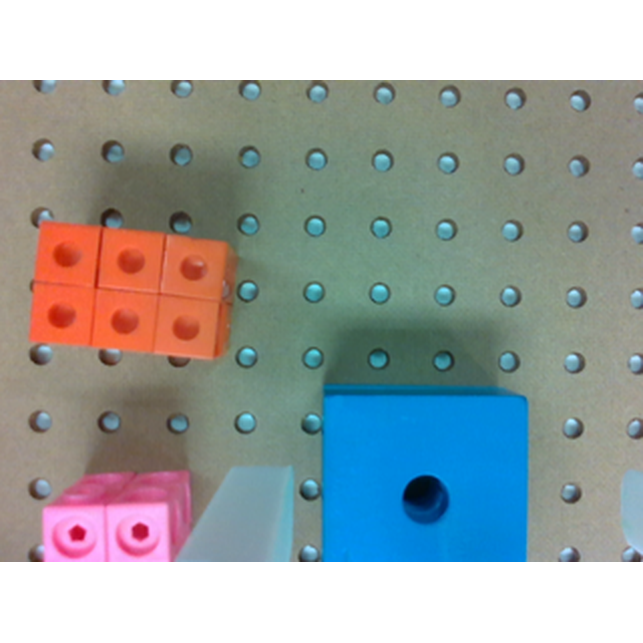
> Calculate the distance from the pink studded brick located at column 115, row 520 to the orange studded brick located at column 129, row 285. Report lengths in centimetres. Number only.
7.4
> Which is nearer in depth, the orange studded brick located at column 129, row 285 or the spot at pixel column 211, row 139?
orange studded brick located at column 129, row 285
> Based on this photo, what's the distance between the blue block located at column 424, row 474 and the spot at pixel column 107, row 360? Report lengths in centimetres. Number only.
12.4
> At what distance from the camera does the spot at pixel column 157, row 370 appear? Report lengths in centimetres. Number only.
23.3
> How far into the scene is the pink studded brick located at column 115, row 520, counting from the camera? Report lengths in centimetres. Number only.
19.6
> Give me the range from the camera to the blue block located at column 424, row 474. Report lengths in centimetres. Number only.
20.8
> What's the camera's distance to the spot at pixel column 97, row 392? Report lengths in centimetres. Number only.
23.3
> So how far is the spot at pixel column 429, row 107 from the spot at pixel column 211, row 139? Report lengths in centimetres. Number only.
8.3
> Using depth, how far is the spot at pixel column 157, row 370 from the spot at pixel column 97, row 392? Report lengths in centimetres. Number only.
2.4
